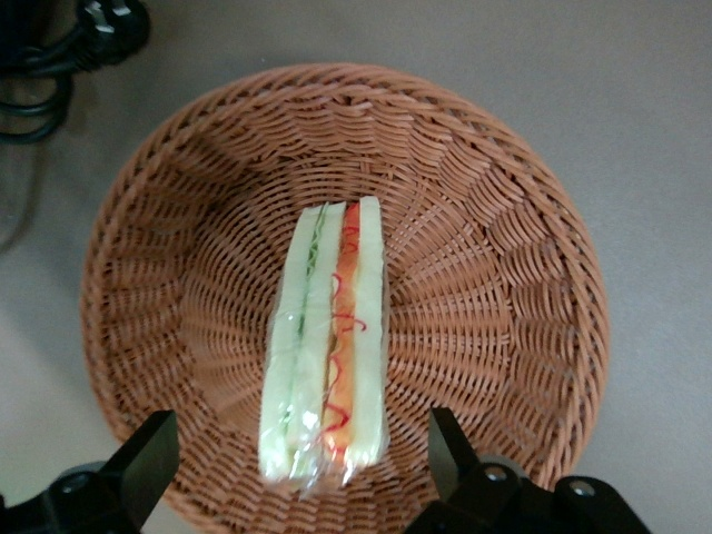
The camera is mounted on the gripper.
Along the camera's viewing axis, the wrapped sandwich at <324, 350> is 183 millimetres out.
Of the spot at <600, 160> and the spot at <188, 352>, the lower depth value goes to the spot at <600, 160>.
The distance of the spot at <600, 160> from the wrapped sandwich at <324, 350> is about 194 millimetres.
